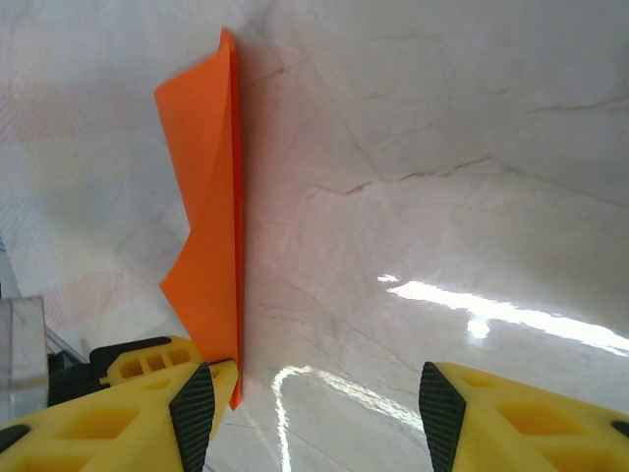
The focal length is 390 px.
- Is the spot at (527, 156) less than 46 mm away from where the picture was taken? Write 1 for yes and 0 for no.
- 0
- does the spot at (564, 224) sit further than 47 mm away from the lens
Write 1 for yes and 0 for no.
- 1
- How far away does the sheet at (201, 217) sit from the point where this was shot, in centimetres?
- The camera sees the sheet at (201, 217) at a depth of 17.2 cm.
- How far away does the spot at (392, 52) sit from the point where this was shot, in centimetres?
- Along the camera's viewing axis, the spot at (392, 52) is 11.6 cm out.
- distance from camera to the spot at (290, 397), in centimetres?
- From the lens, the spot at (290, 397) is about 20.5 cm away.
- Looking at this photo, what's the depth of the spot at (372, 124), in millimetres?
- The spot at (372, 124) has a depth from the camera of 128 mm.
